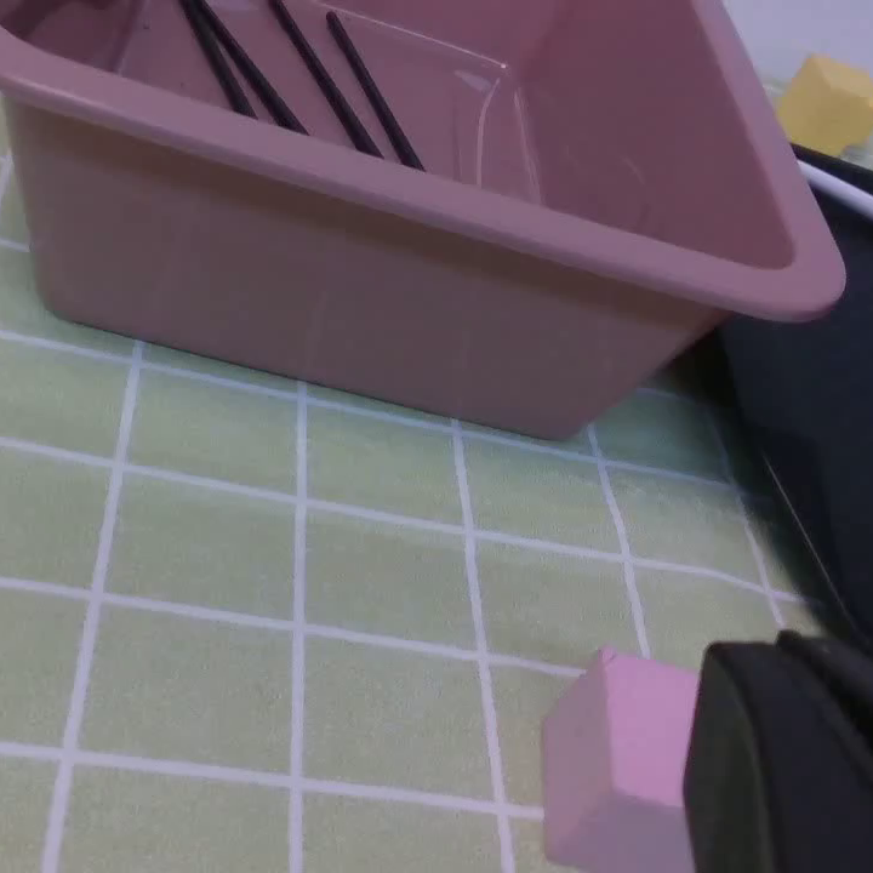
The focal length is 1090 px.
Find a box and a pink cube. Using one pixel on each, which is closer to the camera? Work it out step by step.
Box: pixel (346, 279), depth ≈ 27.5 cm
Pink cube: pixel (611, 764), depth ≈ 22.6 cm
Comparison: 22.6 < 27.5
Closer to the camera: pink cube
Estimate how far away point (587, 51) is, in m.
0.445
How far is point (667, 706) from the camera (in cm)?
23.8
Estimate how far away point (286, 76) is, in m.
0.437
